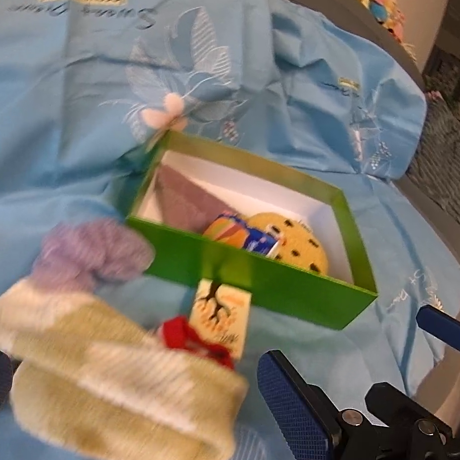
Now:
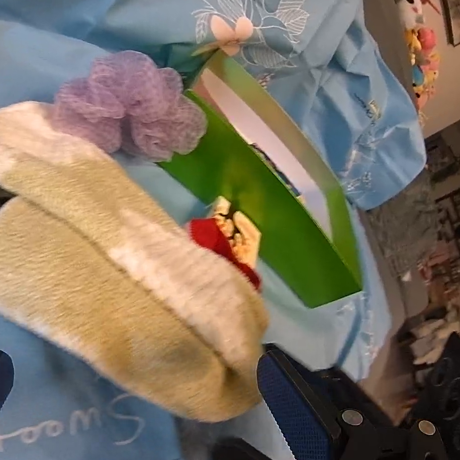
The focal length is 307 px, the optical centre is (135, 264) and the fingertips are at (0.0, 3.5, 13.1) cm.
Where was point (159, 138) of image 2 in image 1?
[121, 267]
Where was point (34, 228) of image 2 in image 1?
[34, 379]
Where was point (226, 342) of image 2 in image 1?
[172, 422]
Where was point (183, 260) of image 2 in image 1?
[138, 370]
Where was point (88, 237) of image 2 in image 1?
[62, 378]
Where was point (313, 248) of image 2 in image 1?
[315, 283]
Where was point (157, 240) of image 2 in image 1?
[117, 361]
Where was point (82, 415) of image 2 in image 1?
out of view
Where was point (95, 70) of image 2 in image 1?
[48, 246]
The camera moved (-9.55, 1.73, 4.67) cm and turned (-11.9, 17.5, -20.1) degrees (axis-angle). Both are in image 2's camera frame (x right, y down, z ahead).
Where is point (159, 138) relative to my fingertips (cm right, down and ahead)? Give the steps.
Same point in image 1: (121, 267)
Lens distortion: small
Without the rotation = (121, 267) rotated by (11.9, -17.5, 20.1) degrees = (34, 178)
Parallax in x = 34 - 159 = -125 px
Pixels from centre = 34 - 135 = -101 px
Depth = (focal length · move right - pixels from centre · move ahead) / parallax = (307 · (-9.55) - (-101) · 4.67) / (-125) = (-2931.85 - (-471.67)) / (-125) = -2460.18 / (-125) = 19.7 cm
Right of the camera ≈ 1.7 cm
Down from the camera ≈ -8.7 cm
Offset = (right, down, depth) - fingertips = (1.7, -8.7, 19.7) - (0.0, 3.5, 13.1) = (1.7, -12.2, 6.6) cm
If I closed now, would that point be between the fingertips? no
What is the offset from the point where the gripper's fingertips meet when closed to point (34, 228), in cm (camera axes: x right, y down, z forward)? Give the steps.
Same point in image 1: (34, 379)
Lens distortion: too large to triangulate
Depth ≈ 11.4 cm
Right of the camera ≈ -3.9 cm
Down from the camera ≈ -1.4 cm
Offset = (right, down, depth) - fingertips = (-3.9, -1.4, 11.4) - (0.0, 3.5, 13.1) = (-3.9, -4.9, -1.7) cm
If I closed now, would that point be between the fingertips? no
